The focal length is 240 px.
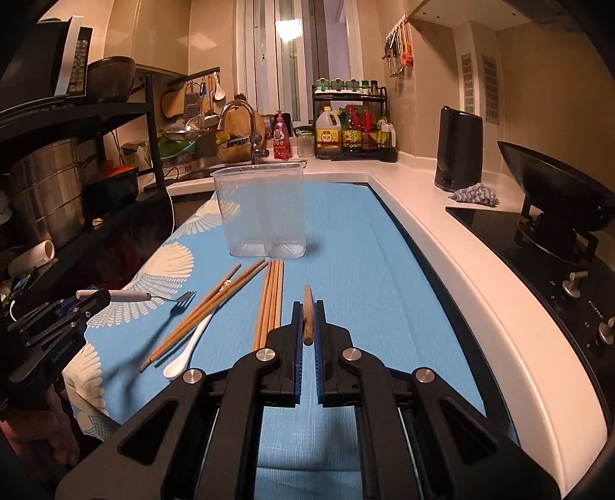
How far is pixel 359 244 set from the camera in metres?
0.433

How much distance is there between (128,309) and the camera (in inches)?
11.27

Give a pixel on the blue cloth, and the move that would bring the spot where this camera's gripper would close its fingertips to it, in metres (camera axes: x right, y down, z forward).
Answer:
(365,269), offset (0.090, -0.010, 0.231)

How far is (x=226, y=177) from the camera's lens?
0.349 metres

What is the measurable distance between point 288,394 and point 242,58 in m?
1.673

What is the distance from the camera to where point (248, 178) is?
0.347m

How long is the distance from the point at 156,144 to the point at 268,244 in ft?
2.428

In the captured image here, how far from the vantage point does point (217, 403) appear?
0.212 ft

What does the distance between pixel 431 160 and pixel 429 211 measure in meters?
0.568

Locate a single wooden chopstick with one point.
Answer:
(308,315)

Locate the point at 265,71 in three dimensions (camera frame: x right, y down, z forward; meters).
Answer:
(-0.264, -1.139, 1.149)

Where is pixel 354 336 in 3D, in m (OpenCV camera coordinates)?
(0.052, 0.093, 0.249)

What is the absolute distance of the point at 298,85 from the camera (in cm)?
118.0

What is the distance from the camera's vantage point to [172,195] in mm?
851

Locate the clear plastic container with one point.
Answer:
[263,212]

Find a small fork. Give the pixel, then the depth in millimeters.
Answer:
(132, 296), 197 millimeters

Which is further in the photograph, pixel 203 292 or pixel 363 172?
pixel 363 172

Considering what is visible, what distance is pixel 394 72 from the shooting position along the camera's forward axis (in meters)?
0.856

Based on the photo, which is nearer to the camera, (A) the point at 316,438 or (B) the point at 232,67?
(A) the point at 316,438

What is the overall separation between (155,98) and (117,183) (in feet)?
2.967

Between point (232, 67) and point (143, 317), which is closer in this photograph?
point (143, 317)

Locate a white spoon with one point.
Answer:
[188, 346]
